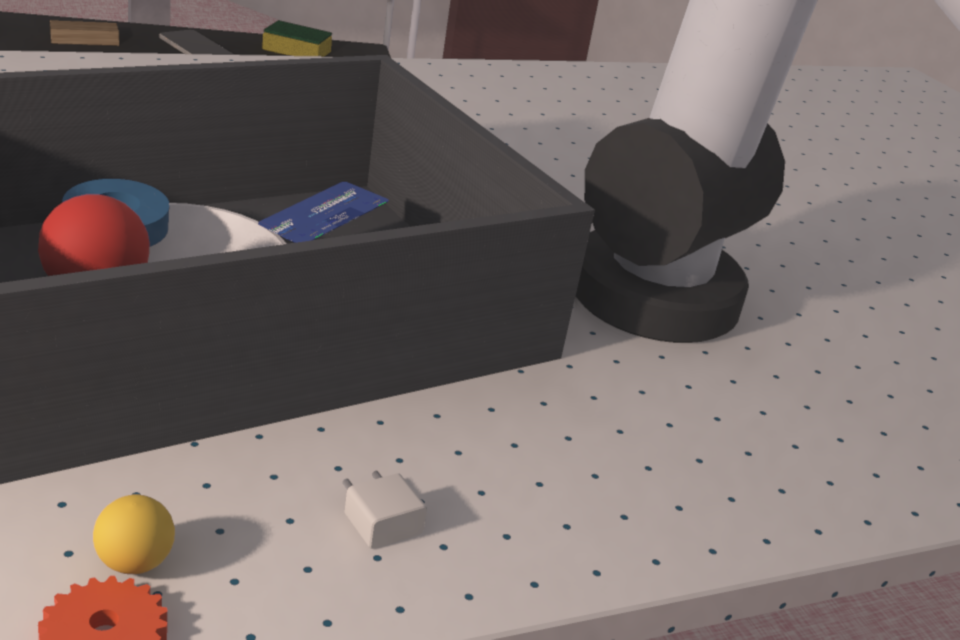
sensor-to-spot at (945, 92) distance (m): 1.55
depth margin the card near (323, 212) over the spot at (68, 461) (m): 0.21
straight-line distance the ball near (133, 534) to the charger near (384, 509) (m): 0.13
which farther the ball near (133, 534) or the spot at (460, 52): spot at (460, 52)
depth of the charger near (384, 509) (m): 0.61
